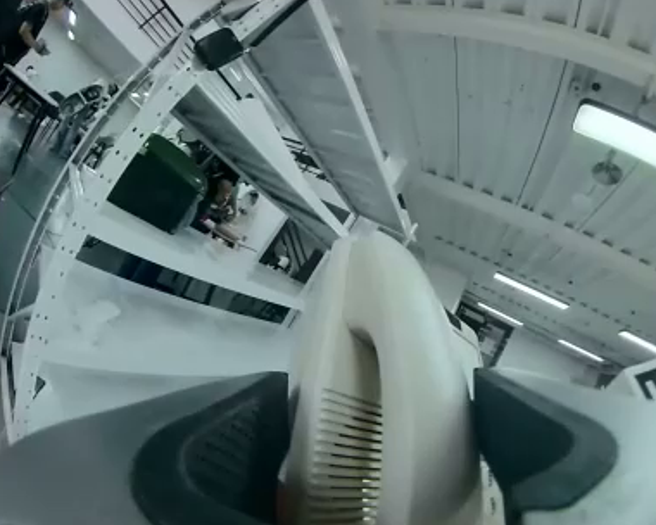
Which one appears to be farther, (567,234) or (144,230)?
(567,234)

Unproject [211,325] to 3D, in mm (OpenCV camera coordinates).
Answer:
(-633, 343, 1388)

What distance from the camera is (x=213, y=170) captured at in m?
1.638

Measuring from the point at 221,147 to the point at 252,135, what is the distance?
0.598 meters

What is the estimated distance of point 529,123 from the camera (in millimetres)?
1405

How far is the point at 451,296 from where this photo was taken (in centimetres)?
505.5

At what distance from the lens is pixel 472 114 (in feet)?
5.629

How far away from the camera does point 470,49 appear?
121.9 centimetres

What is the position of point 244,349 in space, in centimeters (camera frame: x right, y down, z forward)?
(-45.1, 46.5, 137.5)

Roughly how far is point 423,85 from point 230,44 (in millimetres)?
1893

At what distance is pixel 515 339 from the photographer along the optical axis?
492.4 centimetres

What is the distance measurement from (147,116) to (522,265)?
4.460 meters

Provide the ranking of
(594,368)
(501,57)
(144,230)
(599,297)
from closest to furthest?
(144,230) < (501,57) < (599,297) < (594,368)

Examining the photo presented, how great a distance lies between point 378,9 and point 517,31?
3.124ft

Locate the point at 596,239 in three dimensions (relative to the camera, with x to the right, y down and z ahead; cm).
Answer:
(271.5, -18.1, 181.0)

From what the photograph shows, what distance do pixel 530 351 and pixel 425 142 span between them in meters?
5.392

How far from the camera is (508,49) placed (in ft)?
3.423

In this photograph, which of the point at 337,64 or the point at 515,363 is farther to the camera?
the point at 515,363

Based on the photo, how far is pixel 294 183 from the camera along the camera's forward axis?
0.918 metres

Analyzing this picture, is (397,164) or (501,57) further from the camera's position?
(397,164)

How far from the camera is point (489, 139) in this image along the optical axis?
181.9 centimetres

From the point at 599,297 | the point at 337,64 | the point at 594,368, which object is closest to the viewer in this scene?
the point at 337,64

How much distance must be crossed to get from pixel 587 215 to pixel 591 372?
5138 mm
